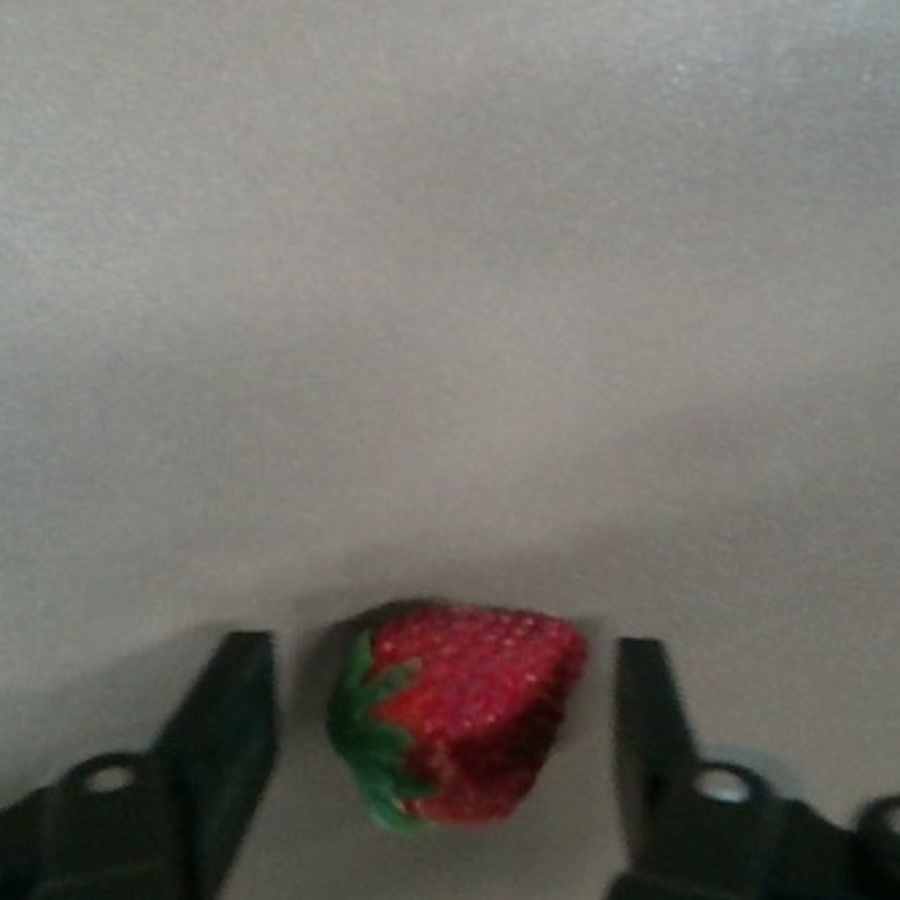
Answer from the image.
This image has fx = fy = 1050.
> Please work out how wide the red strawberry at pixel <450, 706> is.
31 mm.
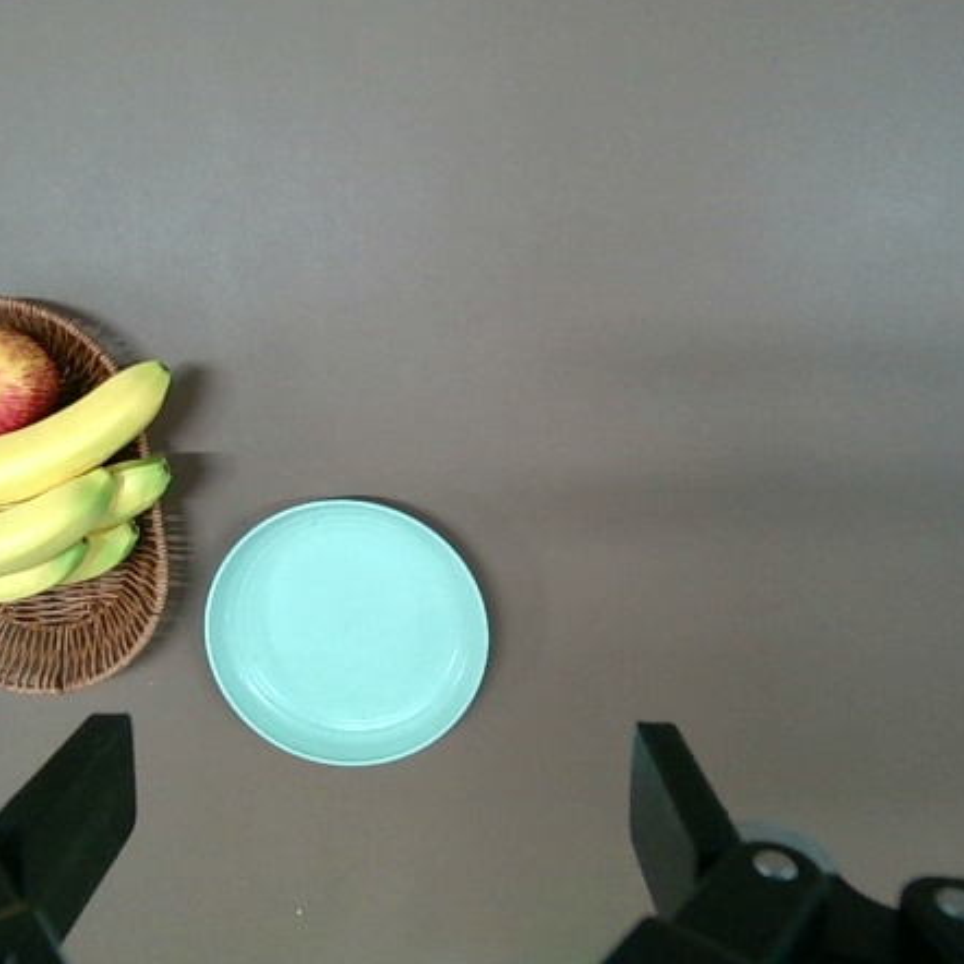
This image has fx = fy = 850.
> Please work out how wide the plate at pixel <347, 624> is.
198 mm.
